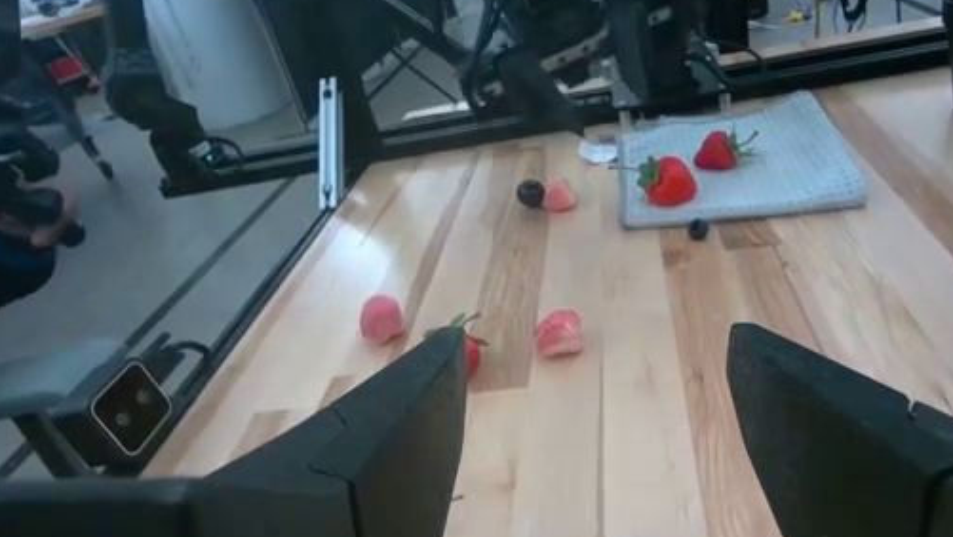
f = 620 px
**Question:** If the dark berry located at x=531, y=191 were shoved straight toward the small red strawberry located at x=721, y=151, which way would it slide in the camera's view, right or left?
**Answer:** right

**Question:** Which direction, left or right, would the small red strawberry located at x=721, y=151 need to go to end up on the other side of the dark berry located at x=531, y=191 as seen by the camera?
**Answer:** left

